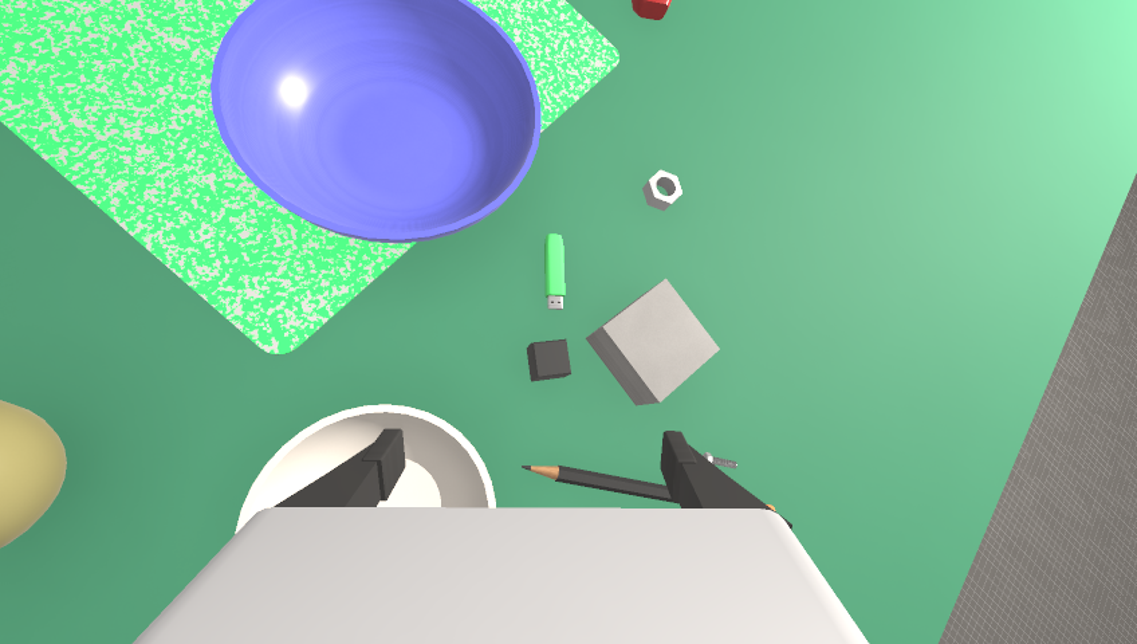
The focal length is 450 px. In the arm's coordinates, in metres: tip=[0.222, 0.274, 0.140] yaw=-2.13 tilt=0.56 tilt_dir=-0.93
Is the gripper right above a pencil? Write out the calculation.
Pencil: pixel (605, 482)
Spot straight below the gripper: (511, 443)
Gap right in the picture ≈ 0.046 m
Gap up in the picture ≈ -0.019 m
Picture right, in the arm's axes = (cos(yaw), sin(yaw)) = (cos(-2.13), sin(-2.13)) = (-0.531, -0.848)
Picture up, in the arm's axes = (-sin(yaw), cos(yaw)) = (0.848, -0.531)
Move = gap right × picture right + gap up × picture up = 0.046 × (-0.531, -0.848) + (-0.019) × (0.848, -0.531) = (-0.041, -0.029) m
New position = tip + move = (0.222, 0.274) + (-0.041, -0.029) = (0.181, 0.245) m
Distance to move = √((-0.041)² + (-0.029)²) = 0.050 m
Lined up (within 0.02 m)? 0.050 ≥ 0.02, so no
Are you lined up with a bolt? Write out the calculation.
Bolt: pixel (720, 460)
Spot straight below the gripper: (511, 443)
Gap right in the picture ≈ 0.113 m
Gap up in the picture ≈ -0.009 m
Picture right, in the arm's axes = (cos(yaw), sin(yaw)) = (cos(-2.13), sin(-2.13)) = (-0.531, -0.848)
Picture up, in the arm's axes = (-sin(yaw), cos(yaw)) = (0.848, -0.531)
Move = gap right × picture right + gap up × picture up = 0.113 × (-0.531, -0.848) + (-0.009) × (0.848, -0.531) = (-0.068, -0.091) m
New position = tip + move = (0.222, 0.274) + (-0.068, -0.091) = (0.154, 0.183) m
Distance to move = √((-0.068)² + (-0.091)²) = 0.114 m
Lined up (within 0.02 m)? 0.114 ≥ 0.02, so no
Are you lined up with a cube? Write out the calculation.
Cube: pixel (549, 360)
Spot straight below the gripper: (511, 443)
Gap right in the picture ≈ 0.014 m
Gap up in the picture ≈ 0.040 m
Picture right, in the arm's axes = (cos(yaw), sin(yaw)) = (cos(-2.13), sin(-2.13)) = (-0.531, -0.848)
Picture up, in the arm's axes = (-sin(yaw), cos(yaw)) = (0.848, -0.531)
Move = gap right × picture right + gap up × picture up = 0.014 × (-0.531, -0.848) + 0.040 × (0.848, -0.531) = (0.026, -0.033) m
New position = tip + move = (0.222, 0.274) + (0.026, -0.033) = (0.248, 0.241) m
Distance to move = √(0.026² + (-0.033)²) = 0.042 m
Lined up (within 0.02 m)? 0.042 ≥ 0.02, so no
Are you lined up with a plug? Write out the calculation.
Plug: pixel (554, 271)
Spot straight below the gripper: (511, 443)
Gap right in the picture ≈ 0.018 m
Gap up in the picture ≈ 0.088 m
Picture right, in the arm's axes = (cos(yaw), sin(yaw)) = (cos(-2.13), sin(-2.13)) = (-0.531, -0.848)
Picture up, in the arm's axes = (-sin(yaw), cos(yaw)) = (0.848, -0.531)
Move = gap right × picture right + gap up × picture up = 0.018 × (-0.531, -0.848) + 0.088 × (0.848, -0.531) = (0.065, -0.062) m
New position = tip + move = (0.222, 0.274) + (0.065, -0.062) = (0.287, 0.212) m
Distance to move = √(0.065² + (-0.062)²) = 0.090 m
Lined up (within 0.02 m)? 0.090 ≥ 0.02, so no
